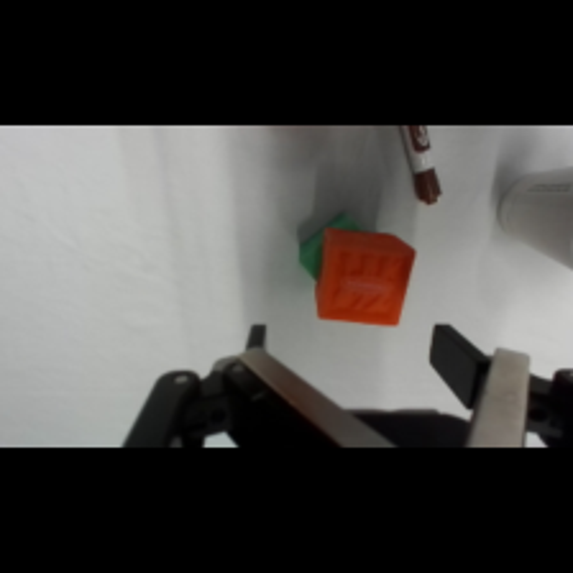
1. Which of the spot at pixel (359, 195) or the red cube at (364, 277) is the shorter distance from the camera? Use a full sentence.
Between the red cube at (364, 277) and the spot at pixel (359, 195), the nearer to the camera turns out to be the red cube at (364, 277).
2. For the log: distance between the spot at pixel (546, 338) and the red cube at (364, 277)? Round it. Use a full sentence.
The spot at pixel (546, 338) and the red cube at (364, 277) are 25 cm apart.
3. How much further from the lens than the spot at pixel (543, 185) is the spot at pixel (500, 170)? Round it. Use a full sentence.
Along the depth axis, the spot at pixel (500, 170) lies beyond the spot at pixel (543, 185) by 4 cm.
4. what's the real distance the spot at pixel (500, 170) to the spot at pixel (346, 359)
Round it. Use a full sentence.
A straight line from the spot at pixel (500, 170) to the spot at pixel (346, 359) would be 23 cm long.
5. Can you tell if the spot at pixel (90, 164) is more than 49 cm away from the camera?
No.
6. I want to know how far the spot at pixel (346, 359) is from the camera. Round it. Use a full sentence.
Measured from the camera, the spot at pixel (346, 359) is 34 cm away.
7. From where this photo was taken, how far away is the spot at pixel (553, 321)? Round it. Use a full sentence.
The distance between the lens and the spot at pixel (553, 321) is 31 cm.
